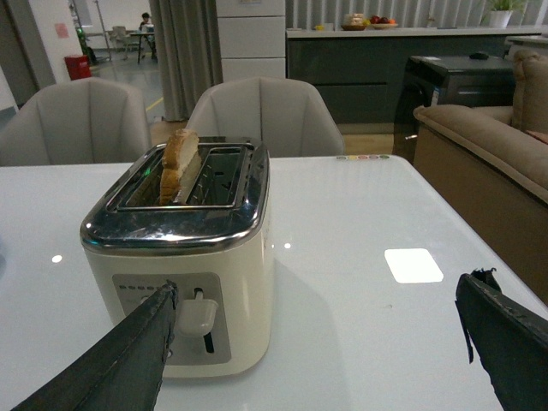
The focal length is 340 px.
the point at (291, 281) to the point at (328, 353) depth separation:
10.3 cm
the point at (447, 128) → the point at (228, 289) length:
146.7 cm
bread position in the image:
(178, 163)
